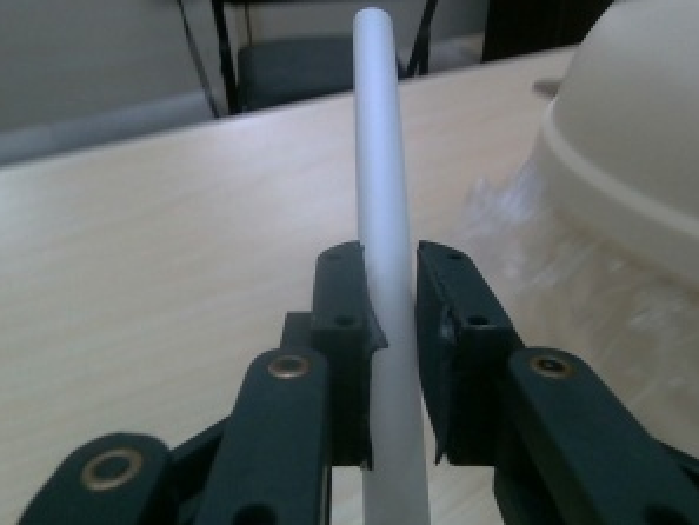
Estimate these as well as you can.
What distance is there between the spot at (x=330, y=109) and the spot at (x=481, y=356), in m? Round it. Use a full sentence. As the crow flies, the spot at (x=330, y=109) to the spot at (x=481, y=356) is 0.45 m.
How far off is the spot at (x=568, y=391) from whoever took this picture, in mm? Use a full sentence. From the lens, the spot at (x=568, y=391) is about 66 mm away.
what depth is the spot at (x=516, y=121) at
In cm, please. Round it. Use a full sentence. The distance between the lens and the spot at (x=516, y=121) is 47 cm.
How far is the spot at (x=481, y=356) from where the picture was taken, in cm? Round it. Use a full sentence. Measured from the camera, the spot at (x=481, y=356) is 8 cm away.
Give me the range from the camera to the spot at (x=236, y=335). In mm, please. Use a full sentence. From where the picture was taken, the spot at (x=236, y=335) is about 279 mm away.
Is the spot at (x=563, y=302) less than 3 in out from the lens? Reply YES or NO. NO
